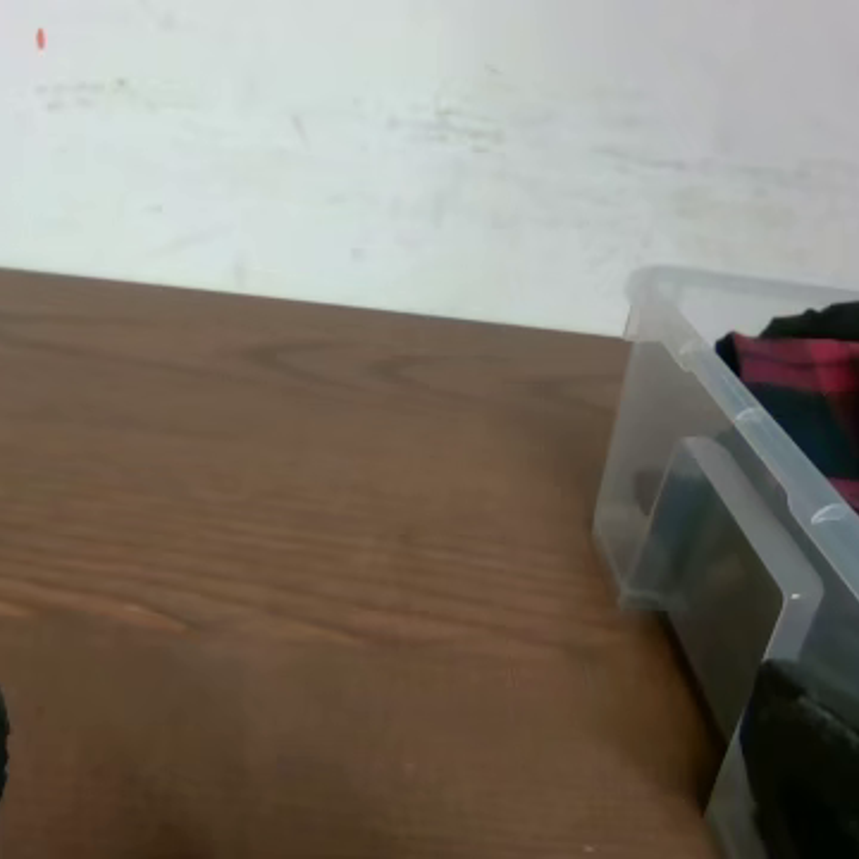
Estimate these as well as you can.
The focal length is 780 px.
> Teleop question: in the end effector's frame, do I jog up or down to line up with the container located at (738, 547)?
down
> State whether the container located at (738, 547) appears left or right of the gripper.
right
